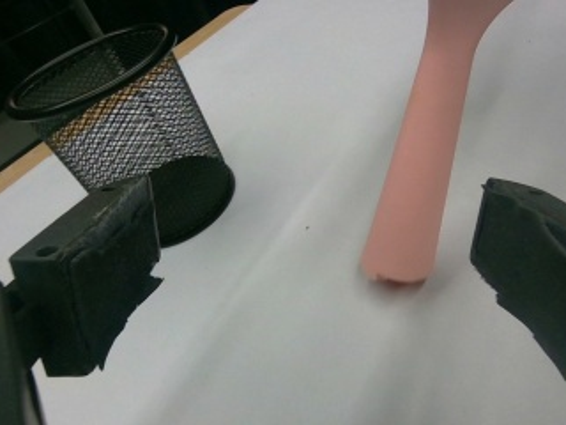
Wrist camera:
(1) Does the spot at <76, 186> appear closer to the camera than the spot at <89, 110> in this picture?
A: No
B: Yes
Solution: A: No
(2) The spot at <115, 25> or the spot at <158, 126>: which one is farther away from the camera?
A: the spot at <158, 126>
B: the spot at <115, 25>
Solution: B: the spot at <115, 25>
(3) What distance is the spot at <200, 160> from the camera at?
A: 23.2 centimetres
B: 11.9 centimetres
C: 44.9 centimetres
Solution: A: 23.2 centimetres
